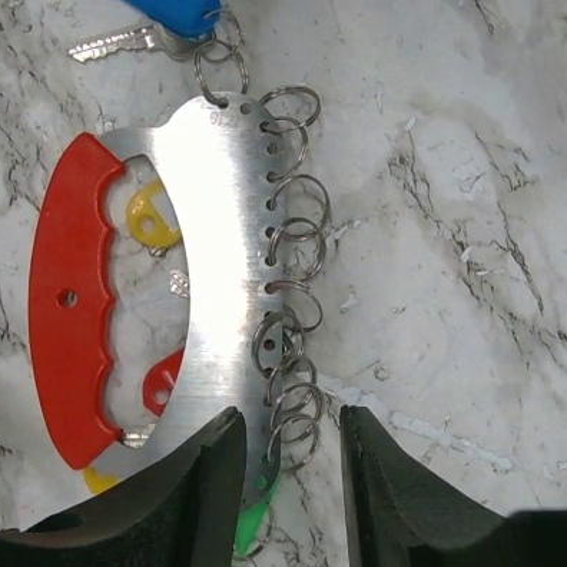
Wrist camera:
Question: Treating the picture as a map oriented with south at the top, which is further south: the silver key at (151, 36) or the yellow tag at (151, 229)?
Answer: the silver key

Question: Which way should the gripper drift, left or right, to steer clear of the yellow tag at (151, 229)?
Answer: right

Question: If a hook dragged the yellow tag at (151, 229) horizontally until it reached the nearer side edge of the picture, would it move left or right?
Answer: left

Question: Suppose the silver key at (151, 36) gets nudged to the left in the picture; would it end up more centred?
Answer: no

